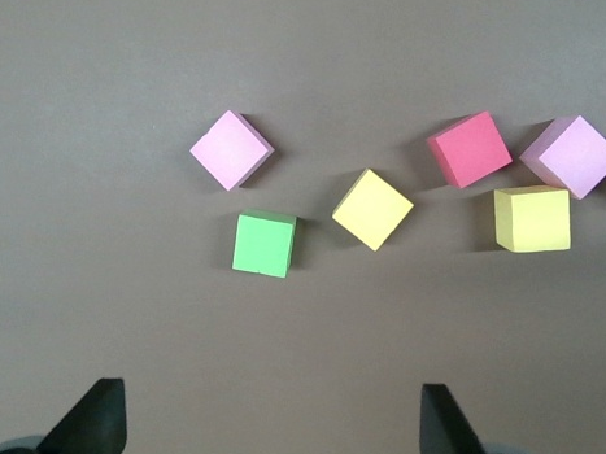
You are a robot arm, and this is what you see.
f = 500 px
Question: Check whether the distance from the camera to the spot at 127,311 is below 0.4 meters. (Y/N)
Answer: N

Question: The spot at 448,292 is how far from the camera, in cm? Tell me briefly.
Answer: Along the camera's viewing axis, the spot at 448,292 is 59.9 centimeters out.

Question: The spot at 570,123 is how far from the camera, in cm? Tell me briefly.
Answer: The estimated depth of the spot at 570,123 from the camera is 50.8 centimeters.

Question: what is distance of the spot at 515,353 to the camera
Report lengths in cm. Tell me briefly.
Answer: From the viewpoint of this photo, the spot at 515,353 is 60.5 centimeters away.

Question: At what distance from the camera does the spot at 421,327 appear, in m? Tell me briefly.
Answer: The spot at 421,327 is at a depth of 0.607 meters.

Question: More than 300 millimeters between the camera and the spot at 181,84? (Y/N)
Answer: Y

